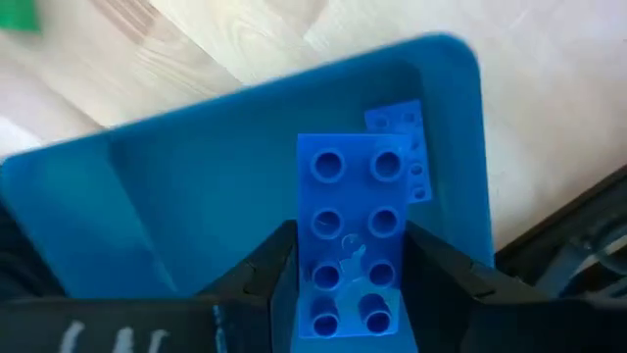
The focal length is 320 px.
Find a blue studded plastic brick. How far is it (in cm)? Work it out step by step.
Position in the image: (354, 184)
Opposite edges: (299, 235), (402, 235)
Size in the image = 402 - 299 = 103 px
Actual size ≈ 3.0 cm
Distance = focal length * actual size / size in the image = 320 * 3.0 / 103 = 9.3 cm
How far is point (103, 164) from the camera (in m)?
0.240
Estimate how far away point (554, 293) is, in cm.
21.7
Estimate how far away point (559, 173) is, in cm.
20.4
